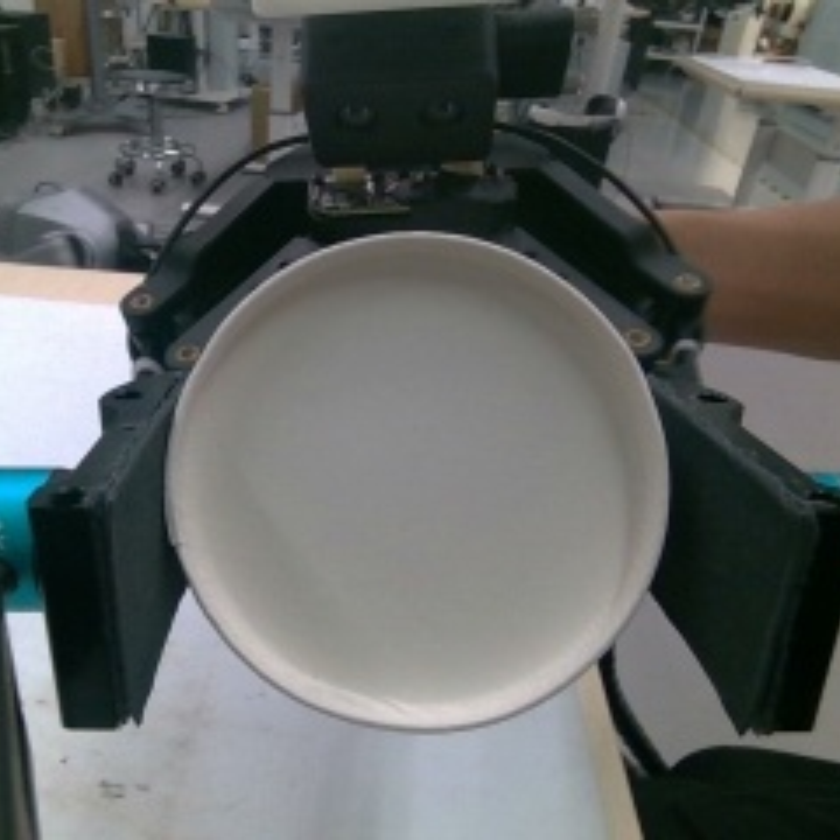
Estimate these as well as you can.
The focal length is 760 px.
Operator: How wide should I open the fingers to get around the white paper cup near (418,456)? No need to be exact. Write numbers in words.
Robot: five centimetres
